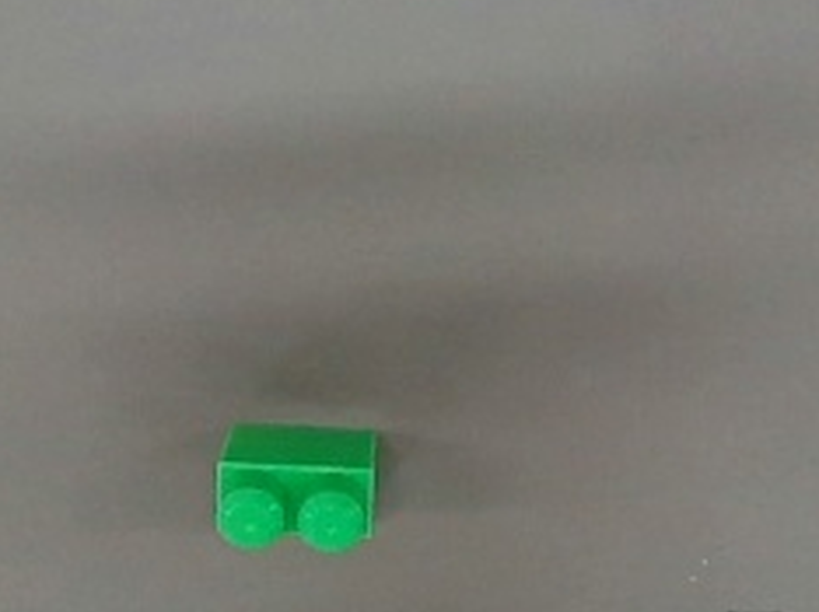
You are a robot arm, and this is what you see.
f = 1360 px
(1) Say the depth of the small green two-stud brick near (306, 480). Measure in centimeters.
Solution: about 53.7 centimeters
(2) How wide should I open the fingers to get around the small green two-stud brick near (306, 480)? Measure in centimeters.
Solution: about 4.3 centimeters
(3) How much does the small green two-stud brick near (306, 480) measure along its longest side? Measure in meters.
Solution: about 0.061 meters
